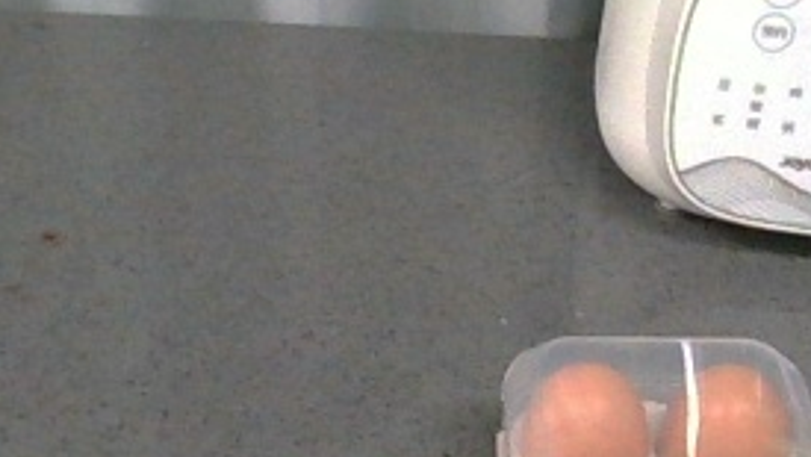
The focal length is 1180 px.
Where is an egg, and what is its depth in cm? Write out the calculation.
Pixel: (726, 420)
Edges: (659, 440), (785, 407)
Size in pixels = √((785 − 659)² + (440 − 407)²) = 130 px
Real size ≈ 4.0 cm
Depth = focal length × real size ÷ size in pixels = 1180 × 4.0 ÷ 130 = 36.3 cm
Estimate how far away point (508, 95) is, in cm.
70.4
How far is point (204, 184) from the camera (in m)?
0.601
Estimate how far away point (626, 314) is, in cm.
51.6
